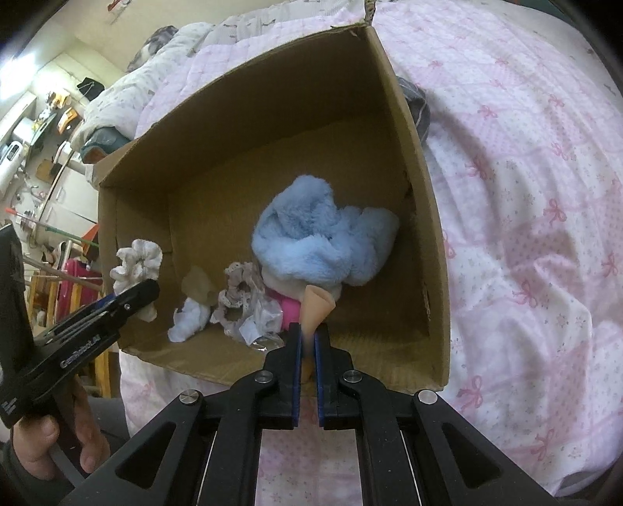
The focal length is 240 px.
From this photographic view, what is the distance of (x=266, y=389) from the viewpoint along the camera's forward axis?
0.07 meters

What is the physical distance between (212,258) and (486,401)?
10.95 inches

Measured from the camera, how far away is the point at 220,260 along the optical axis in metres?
0.23

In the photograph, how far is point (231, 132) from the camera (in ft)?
0.55

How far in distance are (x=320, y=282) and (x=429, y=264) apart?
0.199ft

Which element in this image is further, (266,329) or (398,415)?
(266,329)

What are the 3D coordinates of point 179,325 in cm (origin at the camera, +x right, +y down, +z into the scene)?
(-12.5, 5.4, 20.2)

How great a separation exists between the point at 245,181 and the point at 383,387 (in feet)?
0.69

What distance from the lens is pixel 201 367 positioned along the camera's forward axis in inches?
5.73

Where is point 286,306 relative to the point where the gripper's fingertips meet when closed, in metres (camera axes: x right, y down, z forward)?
(-0.018, -0.010, 0.042)

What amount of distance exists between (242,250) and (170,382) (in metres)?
0.19

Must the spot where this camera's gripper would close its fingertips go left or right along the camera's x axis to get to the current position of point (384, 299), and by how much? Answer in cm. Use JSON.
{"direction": "right", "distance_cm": 5.6}

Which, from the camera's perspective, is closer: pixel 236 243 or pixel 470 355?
pixel 470 355

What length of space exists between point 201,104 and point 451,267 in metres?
0.21

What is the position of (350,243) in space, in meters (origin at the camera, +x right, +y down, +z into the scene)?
(0.023, -0.015, 0.135)

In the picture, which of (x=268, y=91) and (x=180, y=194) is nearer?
(x=268, y=91)

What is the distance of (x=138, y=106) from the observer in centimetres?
40.1

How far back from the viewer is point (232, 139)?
0.18 m

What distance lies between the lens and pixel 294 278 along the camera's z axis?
0.14 metres

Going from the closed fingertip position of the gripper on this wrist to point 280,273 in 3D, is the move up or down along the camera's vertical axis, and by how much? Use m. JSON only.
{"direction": "up", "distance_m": 0.035}

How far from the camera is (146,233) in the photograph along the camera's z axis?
0.23 metres

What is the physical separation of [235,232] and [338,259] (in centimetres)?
13.3

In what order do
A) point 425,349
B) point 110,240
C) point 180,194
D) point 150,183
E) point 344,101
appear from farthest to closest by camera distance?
point 180,194 → point 150,183 → point 110,240 → point 344,101 → point 425,349

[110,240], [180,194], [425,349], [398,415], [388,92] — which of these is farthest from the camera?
[180,194]

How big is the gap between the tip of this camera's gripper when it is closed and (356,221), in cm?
7.6

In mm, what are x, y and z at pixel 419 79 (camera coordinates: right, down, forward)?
(137, -240, 206)

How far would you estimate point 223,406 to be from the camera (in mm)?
68
